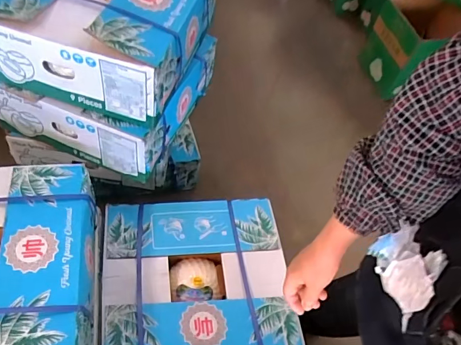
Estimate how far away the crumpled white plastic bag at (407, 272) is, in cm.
56.0
